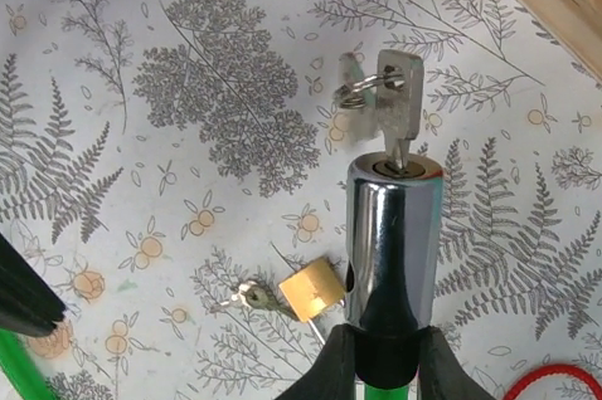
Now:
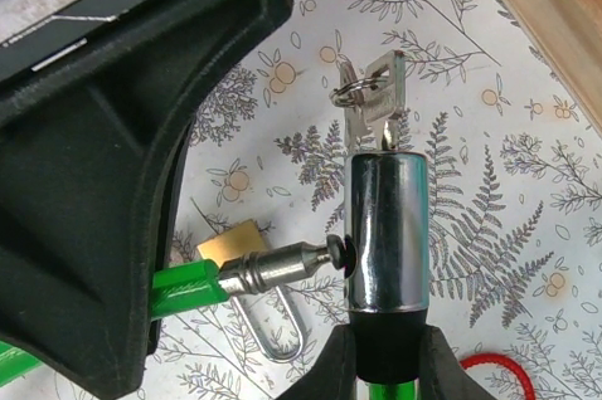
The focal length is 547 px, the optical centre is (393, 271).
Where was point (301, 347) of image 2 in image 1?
hidden
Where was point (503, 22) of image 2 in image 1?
[542, 43]
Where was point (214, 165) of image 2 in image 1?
[288, 211]
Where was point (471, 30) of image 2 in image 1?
[512, 56]
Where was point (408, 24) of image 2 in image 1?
[450, 60]
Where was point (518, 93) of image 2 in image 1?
[564, 109]
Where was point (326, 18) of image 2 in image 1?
[375, 67]
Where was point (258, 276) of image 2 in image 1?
moved
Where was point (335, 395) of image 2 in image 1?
on the gripper
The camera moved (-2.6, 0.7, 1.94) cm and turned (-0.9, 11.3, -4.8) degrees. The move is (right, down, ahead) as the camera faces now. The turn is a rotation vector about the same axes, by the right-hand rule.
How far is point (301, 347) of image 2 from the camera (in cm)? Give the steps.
Match in image 1: hidden, so can't triangulate
Estimated depth ≈ 28.1 cm
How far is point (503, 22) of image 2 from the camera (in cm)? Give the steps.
Match in image 1: (542, 43)
Lens distortion: small
Corrected for the turn = (542, 43) rotated by (0.9, -11.3, 4.8) degrees = (449, 50)
Parallax in x = 449 - 503 = -54 px
Pixels from centre = 449 - 393 = 56 px
Depth = (focal length * move right - pixels from centre * move ahead) / parallax = (547 * (-2.6) - 56 * 1.94) / (-54) = (-1422.2 - 108.64) / (-54) = -1530.84 / (-54) = 28.3 cm
